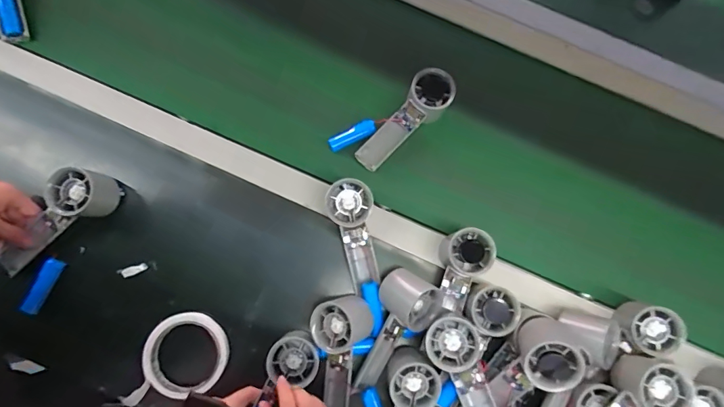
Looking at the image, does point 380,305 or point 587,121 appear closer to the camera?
point 380,305

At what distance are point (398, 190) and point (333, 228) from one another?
0.342ft

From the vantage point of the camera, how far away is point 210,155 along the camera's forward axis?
0.56 m

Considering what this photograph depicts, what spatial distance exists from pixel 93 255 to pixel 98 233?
0.093 ft

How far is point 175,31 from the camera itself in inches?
23.41

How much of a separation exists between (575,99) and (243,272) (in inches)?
21.15

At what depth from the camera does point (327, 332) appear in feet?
1.59

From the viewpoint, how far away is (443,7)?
0.63m

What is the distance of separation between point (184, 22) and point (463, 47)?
40.7cm

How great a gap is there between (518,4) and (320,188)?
0.41 meters

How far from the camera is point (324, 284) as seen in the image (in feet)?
1.75

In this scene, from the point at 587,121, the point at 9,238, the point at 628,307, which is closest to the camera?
the point at 9,238

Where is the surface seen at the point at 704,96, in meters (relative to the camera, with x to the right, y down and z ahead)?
(0.504, -0.158, 0.620)

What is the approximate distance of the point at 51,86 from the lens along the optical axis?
556 millimetres

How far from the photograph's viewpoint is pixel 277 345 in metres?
0.49

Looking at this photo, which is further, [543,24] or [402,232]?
[543,24]

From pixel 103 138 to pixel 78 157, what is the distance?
38mm

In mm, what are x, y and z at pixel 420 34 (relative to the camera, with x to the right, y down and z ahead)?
(88, -256, 637)

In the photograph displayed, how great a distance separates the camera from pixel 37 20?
1.858 feet

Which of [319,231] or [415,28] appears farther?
[415,28]

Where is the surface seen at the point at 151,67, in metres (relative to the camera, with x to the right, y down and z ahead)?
(-0.289, -0.187, 0.580)

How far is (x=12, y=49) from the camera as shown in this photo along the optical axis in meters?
0.56

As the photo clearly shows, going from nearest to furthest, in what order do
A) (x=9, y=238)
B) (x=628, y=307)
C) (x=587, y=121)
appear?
(x=9, y=238) < (x=628, y=307) < (x=587, y=121)
